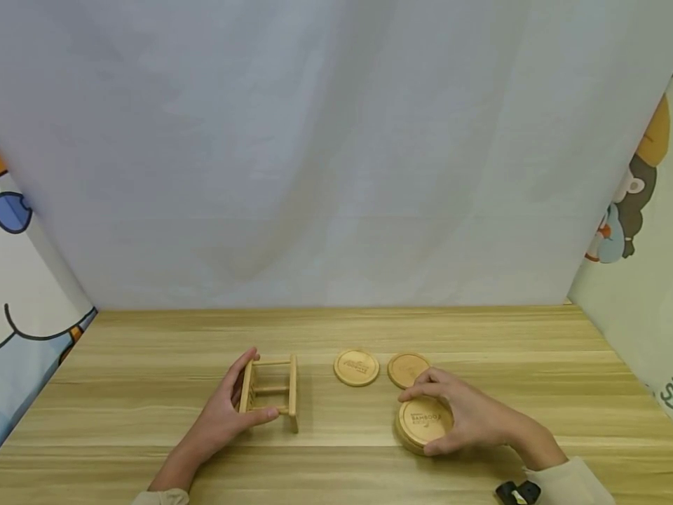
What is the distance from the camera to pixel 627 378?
0.61 meters

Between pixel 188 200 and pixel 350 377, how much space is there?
0.45 metres

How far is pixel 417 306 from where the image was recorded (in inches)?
29.64

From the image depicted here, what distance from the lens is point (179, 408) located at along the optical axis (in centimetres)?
57.0

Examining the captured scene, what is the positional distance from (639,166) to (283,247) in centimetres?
60.0

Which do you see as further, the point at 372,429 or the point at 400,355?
the point at 400,355

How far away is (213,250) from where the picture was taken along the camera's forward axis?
684 mm

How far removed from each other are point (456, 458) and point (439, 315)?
28.9cm

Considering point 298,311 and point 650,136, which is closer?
point 650,136

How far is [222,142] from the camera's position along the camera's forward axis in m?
0.57

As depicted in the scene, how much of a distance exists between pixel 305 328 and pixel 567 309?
53.0cm

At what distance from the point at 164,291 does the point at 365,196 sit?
1.550 feet

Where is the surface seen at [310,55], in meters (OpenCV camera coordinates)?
(-0.036, -0.296, 0.485)

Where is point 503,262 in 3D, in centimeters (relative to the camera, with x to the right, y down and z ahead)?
(32.4, 2.1, 71.1)

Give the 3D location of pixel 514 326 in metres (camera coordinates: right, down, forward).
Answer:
(0.338, 0.157, 0.699)

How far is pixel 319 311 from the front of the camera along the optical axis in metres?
0.74

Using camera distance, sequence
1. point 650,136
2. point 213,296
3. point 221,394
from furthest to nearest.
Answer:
point 213,296 > point 650,136 > point 221,394

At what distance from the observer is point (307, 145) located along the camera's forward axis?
575mm

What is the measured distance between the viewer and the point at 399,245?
2.232 feet

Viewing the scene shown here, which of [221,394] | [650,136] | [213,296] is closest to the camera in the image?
[221,394]

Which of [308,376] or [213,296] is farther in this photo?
[213,296]

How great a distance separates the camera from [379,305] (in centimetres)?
75.9

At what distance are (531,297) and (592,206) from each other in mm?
222
